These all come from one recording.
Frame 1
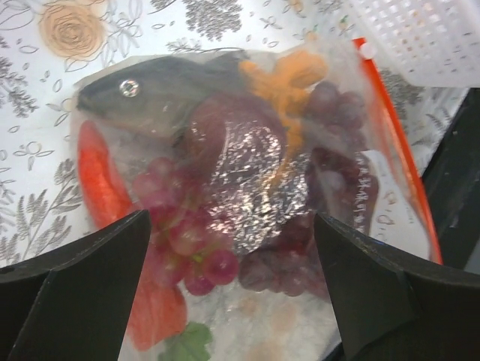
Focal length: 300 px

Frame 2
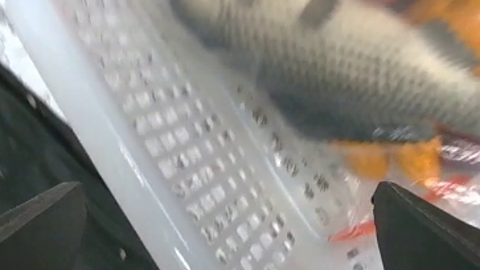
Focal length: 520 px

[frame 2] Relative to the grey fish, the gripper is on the left.
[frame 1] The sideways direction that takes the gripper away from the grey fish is right.
